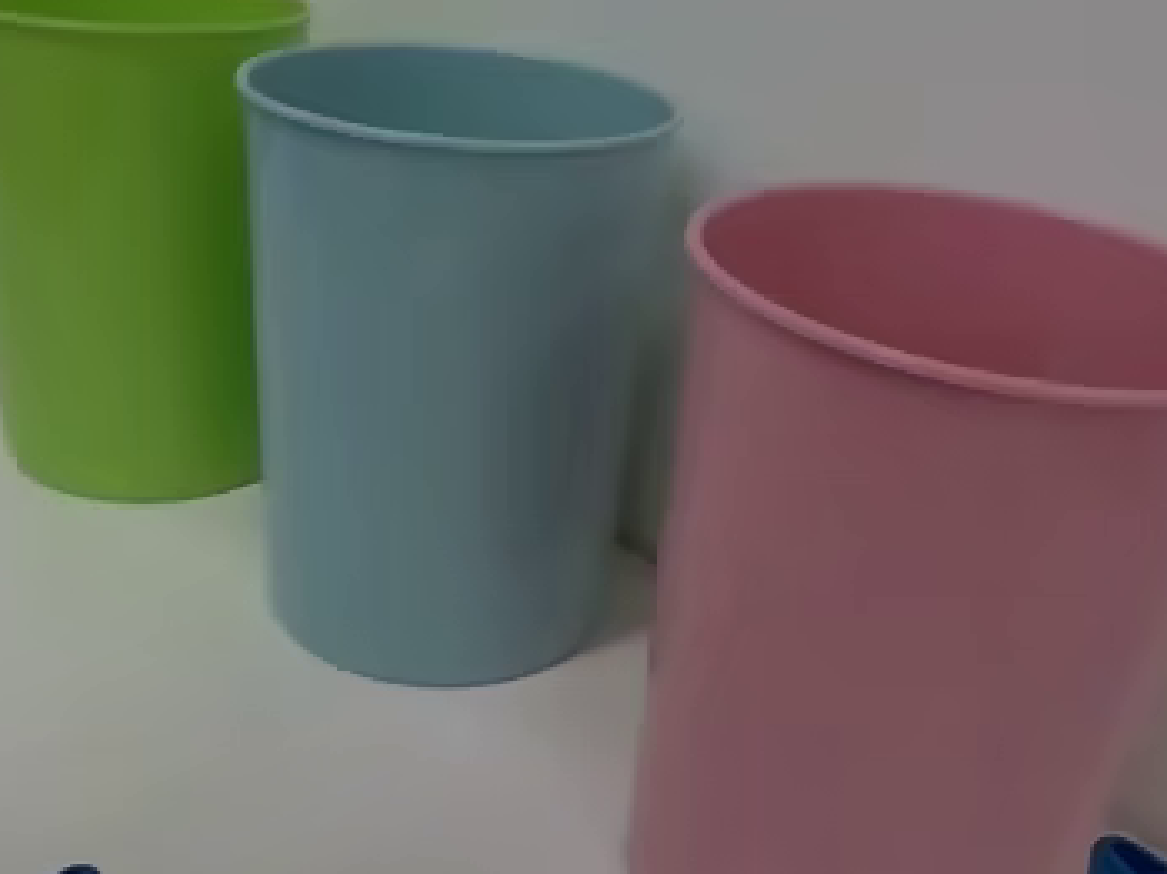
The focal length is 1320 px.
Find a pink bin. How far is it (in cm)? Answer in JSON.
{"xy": [928, 535], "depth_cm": 31.5}
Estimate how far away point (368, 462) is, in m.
0.49
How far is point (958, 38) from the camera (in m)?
0.45
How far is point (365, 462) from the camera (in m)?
0.49
